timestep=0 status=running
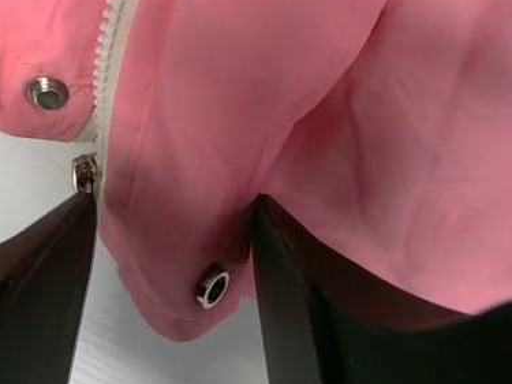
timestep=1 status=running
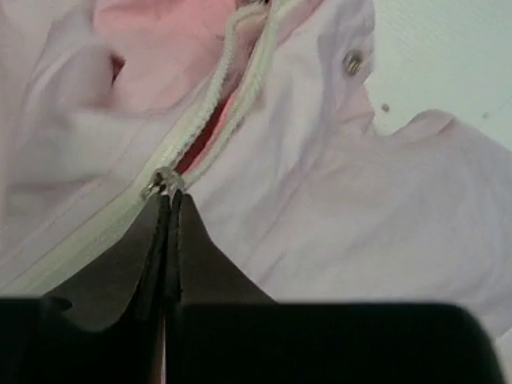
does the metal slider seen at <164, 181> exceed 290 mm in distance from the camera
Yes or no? No.
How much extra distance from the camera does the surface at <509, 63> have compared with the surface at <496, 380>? 370 mm.
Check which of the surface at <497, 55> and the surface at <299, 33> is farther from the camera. The surface at <497, 55>.
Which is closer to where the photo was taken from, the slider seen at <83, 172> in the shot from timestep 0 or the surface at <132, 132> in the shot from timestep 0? The surface at <132, 132> in the shot from timestep 0.
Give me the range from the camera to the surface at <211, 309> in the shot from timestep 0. 152 mm.
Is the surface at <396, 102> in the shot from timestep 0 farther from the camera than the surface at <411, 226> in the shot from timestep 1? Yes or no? No.
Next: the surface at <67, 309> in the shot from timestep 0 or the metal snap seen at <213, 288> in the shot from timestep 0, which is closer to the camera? The surface at <67, 309> in the shot from timestep 0.
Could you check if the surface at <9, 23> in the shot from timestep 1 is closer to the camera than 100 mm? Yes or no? No.
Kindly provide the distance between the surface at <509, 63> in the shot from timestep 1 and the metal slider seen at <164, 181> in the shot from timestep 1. 342 mm.
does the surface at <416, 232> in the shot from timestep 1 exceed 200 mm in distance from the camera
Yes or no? Yes.
